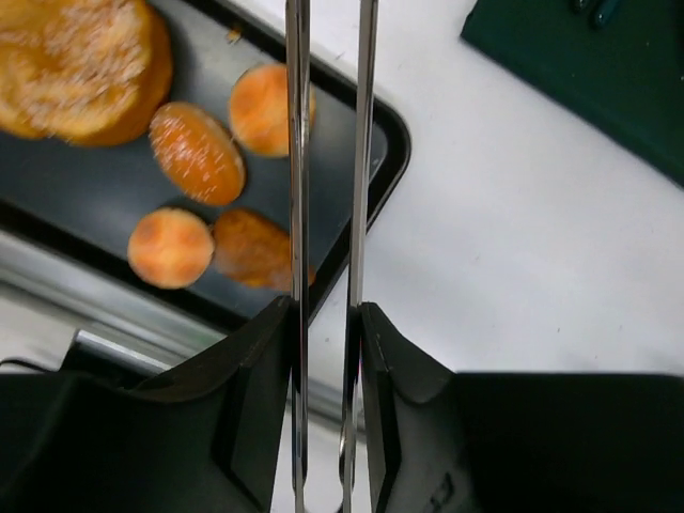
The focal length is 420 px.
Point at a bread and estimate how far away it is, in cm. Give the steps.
Position in the image: (258, 104)
Edge pixels: (258, 67), (258, 154)
Apparent span = 154 - 67 = 87 px
Physical span ≈ 6.2 cm
Distance from the camera = focal length · physical span / apparent span = 420 · 6.2 / 87 = 29.9 cm
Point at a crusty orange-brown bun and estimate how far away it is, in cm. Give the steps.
Position in the image: (169, 243)
Edge pixels: (133, 230), (207, 266)
Apparent span = √((207 - 133)² + (266 - 230)²) = 82 px
Physical span ≈ 6.3 cm
Distance from the camera = focal length · physical span / apparent span = 420 · 6.3 / 82 = 32.3 cm
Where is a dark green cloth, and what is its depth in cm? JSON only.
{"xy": [618, 74], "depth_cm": 35.2}
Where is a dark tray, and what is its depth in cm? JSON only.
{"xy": [77, 202], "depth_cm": 34.8}
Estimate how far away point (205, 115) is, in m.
0.316
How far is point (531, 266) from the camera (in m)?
0.409
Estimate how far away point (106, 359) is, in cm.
38.8
